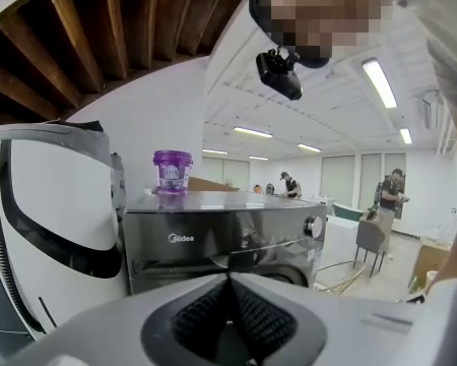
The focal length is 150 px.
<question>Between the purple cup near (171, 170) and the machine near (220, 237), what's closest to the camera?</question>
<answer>Looks like the machine.</answer>
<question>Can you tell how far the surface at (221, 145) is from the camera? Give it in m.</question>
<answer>5.32 meters.</answer>
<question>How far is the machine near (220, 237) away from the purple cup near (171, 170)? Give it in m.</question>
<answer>approx 0.39 meters</answer>
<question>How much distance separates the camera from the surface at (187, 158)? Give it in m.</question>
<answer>Roughly 0.62 meters.</answer>
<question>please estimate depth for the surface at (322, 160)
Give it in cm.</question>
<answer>Somewhere near 570 centimeters.</answer>
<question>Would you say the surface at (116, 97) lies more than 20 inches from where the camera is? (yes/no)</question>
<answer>yes</answer>
